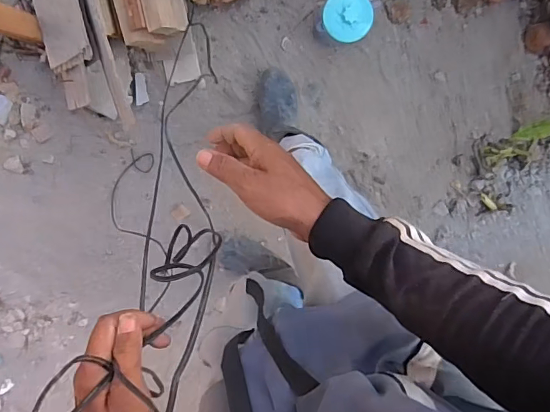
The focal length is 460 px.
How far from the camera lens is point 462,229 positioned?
139.8 centimetres

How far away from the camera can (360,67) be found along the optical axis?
1.218 meters

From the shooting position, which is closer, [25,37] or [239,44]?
[25,37]

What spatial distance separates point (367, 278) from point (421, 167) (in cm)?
102.0

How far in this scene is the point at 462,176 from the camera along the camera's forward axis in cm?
136.3

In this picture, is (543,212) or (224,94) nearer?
(224,94)

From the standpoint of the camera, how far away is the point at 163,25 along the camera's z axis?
3.118ft

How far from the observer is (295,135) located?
86.9cm

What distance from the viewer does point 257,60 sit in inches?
47.07

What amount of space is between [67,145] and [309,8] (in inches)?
29.06

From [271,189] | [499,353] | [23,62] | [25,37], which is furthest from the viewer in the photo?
[23,62]

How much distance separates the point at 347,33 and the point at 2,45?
0.856 metres

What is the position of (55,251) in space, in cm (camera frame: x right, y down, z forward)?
(-59.1, 12.2, 121.7)

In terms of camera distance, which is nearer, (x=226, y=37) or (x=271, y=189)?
(x=271, y=189)

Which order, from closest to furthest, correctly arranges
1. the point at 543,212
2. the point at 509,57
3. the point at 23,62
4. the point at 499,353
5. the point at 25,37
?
the point at 499,353, the point at 25,37, the point at 23,62, the point at 509,57, the point at 543,212

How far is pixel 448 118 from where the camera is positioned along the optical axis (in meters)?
1.301

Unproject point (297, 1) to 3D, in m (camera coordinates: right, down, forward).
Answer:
(0.058, -0.541, 1.169)

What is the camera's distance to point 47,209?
1199 mm

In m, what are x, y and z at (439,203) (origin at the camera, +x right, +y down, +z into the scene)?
(0.479, -0.011, 1.374)

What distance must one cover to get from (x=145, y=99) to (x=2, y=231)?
517 mm

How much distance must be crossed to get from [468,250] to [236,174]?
46.74 inches

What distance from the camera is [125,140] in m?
1.189

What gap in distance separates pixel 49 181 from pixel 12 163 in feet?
0.329
